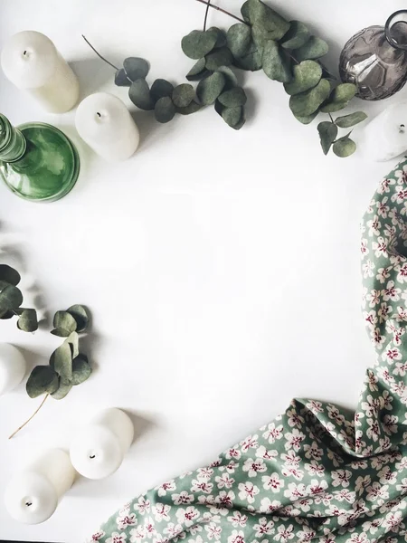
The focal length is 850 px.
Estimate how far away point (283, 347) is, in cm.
100.7
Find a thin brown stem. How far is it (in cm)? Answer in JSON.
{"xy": [30, 418], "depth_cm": 103.8}
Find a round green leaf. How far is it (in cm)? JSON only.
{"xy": [276, 62], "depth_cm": 95.2}
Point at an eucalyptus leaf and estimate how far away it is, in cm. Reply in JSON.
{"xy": [309, 100], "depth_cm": 95.9}
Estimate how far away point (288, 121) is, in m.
0.99
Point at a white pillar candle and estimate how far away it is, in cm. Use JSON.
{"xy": [40, 488], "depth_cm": 96.0}
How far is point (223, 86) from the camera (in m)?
0.97
